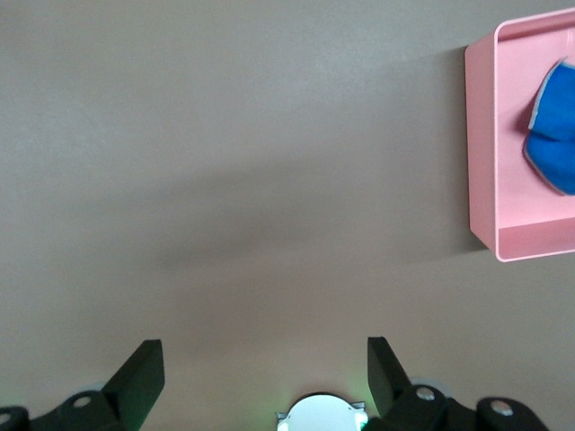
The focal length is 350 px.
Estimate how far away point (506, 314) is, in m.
0.64
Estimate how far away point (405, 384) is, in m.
0.11
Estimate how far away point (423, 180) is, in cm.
57.7
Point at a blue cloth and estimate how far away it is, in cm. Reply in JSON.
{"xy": [548, 135], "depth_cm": 50.2}
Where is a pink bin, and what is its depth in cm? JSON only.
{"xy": [481, 153], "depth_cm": 51.4}
